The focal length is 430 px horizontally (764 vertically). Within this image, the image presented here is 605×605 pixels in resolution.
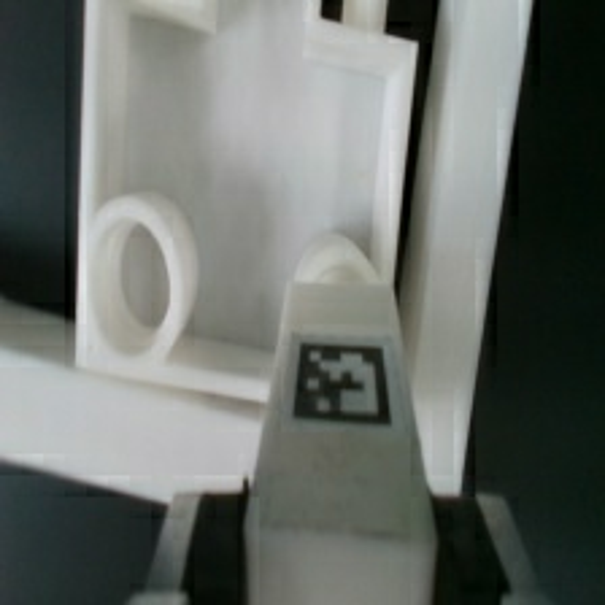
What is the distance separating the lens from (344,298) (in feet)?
0.353

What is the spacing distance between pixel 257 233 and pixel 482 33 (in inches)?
3.47

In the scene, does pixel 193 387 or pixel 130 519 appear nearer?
pixel 193 387

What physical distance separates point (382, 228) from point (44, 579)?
159 millimetres

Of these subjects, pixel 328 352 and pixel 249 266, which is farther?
pixel 249 266

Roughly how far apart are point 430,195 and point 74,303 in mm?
136

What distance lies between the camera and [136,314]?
166mm

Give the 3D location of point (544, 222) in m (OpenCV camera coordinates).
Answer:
(0.096, -0.017, 0.173)

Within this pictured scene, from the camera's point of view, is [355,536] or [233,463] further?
[233,463]

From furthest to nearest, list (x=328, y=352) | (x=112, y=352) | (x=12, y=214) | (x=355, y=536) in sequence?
(x=12, y=214)
(x=112, y=352)
(x=328, y=352)
(x=355, y=536)

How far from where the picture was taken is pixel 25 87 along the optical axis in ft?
0.519

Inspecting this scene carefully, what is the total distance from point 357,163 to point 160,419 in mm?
90

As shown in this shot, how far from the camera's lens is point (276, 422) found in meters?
0.080

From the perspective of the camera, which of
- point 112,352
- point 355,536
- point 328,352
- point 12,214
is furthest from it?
point 12,214

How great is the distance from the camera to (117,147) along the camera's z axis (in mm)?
154

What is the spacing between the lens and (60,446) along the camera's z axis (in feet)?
0.471

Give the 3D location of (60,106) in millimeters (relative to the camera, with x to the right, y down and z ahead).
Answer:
(-92, -40, 159)

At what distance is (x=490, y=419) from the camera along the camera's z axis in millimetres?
181

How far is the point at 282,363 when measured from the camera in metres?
0.091

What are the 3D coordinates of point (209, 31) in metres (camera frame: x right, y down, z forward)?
(-0.036, -0.055, 0.156)

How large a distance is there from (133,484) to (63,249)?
60 mm

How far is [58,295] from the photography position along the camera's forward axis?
0.545 ft

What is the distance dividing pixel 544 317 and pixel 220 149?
13.7 cm
